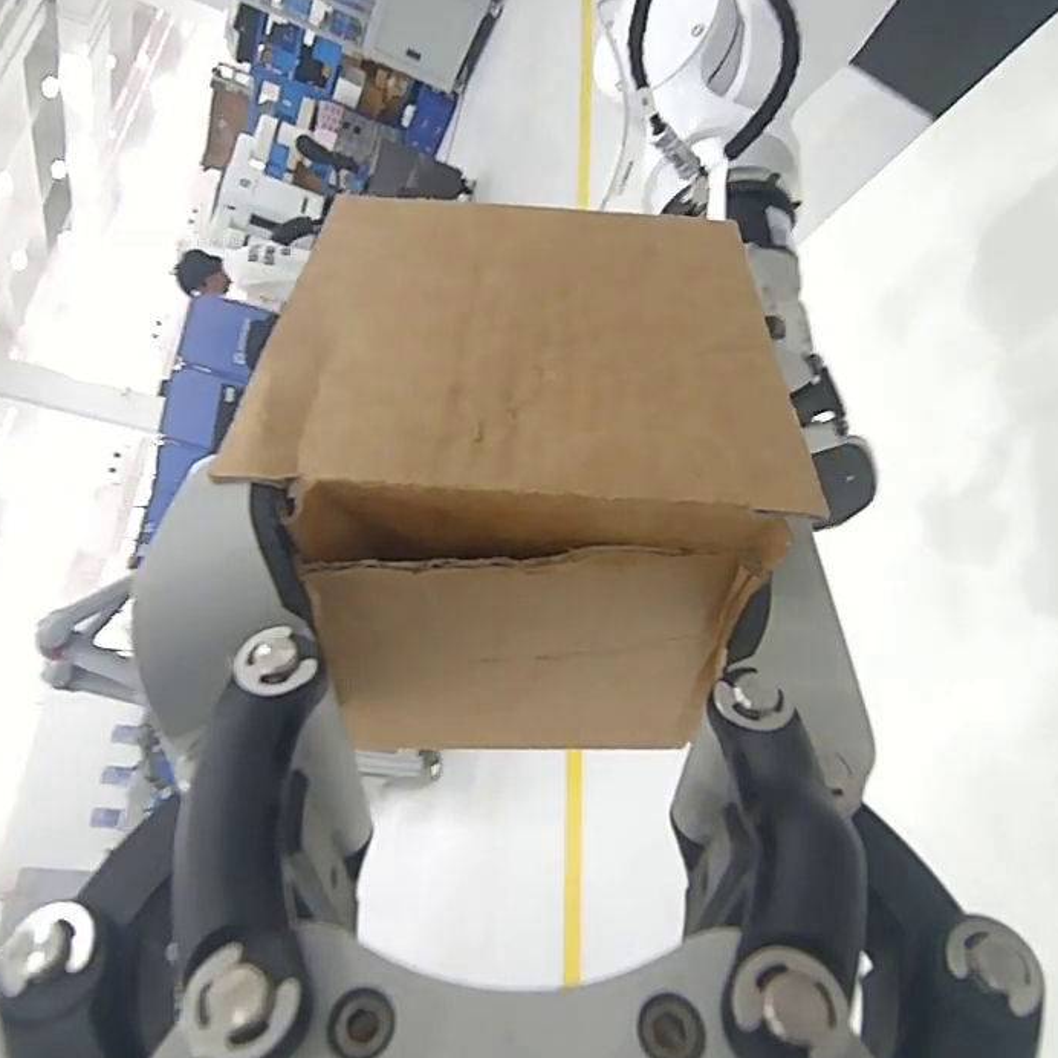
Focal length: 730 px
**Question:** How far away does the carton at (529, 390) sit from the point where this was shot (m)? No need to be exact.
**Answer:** 0.11

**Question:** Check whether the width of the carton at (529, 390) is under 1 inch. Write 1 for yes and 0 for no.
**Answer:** 0

